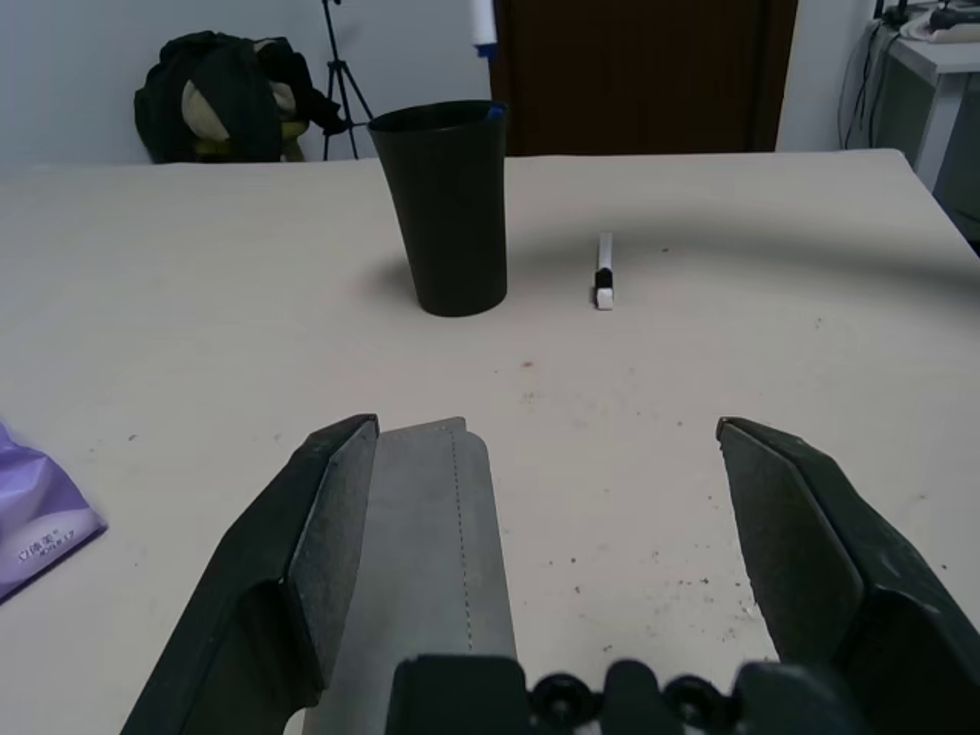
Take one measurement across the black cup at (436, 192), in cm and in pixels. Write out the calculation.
Real span ≈ 13.2 cm
Opposite edges: (436, 105), (438, 314)
Span in pixels = sqrt((438 - 436)^2 + (314 - 105)^2) = 209 px
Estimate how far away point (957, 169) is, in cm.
160.8
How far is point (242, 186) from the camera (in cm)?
70.7
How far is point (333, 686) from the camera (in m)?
0.158
